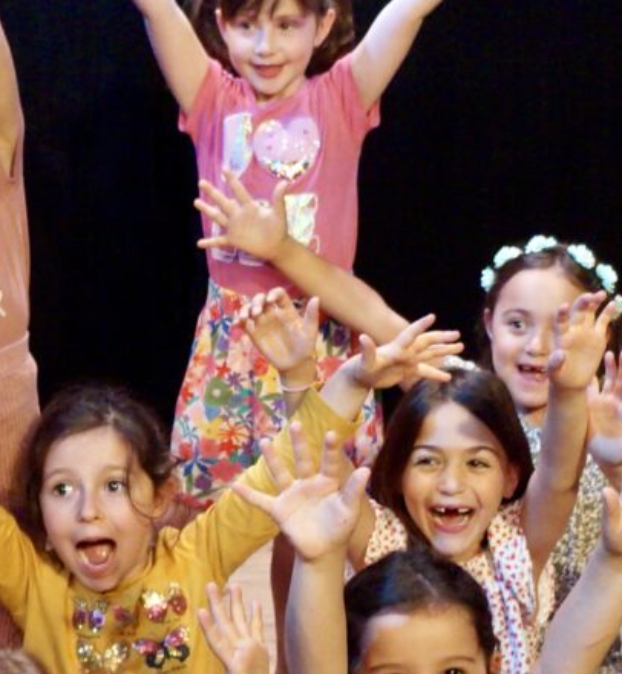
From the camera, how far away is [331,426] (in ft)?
8.41

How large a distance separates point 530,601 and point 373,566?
50cm

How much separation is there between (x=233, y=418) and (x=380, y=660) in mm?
943

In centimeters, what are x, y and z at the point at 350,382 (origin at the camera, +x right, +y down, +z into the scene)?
(5, 6, 253)

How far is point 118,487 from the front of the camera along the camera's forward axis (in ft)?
8.40

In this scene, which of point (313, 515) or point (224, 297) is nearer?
point (313, 515)

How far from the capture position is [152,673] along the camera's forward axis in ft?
8.49

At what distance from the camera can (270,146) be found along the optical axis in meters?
3.15

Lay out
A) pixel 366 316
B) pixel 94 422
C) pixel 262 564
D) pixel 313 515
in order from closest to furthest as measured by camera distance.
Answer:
1. pixel 313 515
2. pixel 94 422
3. pixel 366 316
4. pixel 262 564

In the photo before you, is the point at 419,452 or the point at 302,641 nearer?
the point at 302,641

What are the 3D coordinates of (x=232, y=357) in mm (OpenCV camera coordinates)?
(-125, 33, 3144)

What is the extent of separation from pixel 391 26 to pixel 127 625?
1120 mm

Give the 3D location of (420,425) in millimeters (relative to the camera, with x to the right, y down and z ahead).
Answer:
(151, 122, 2714)

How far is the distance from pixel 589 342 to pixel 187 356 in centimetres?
168

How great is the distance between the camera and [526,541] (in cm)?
282

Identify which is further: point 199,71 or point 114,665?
point 199,71

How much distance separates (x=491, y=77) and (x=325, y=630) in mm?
2421

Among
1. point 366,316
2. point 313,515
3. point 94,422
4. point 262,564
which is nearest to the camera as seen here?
point 313,515

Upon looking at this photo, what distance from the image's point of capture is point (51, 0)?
150 inches

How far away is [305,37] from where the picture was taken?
3.11 meters

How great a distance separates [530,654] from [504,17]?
193cm

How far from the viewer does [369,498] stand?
109 inches

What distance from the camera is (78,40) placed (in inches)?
152
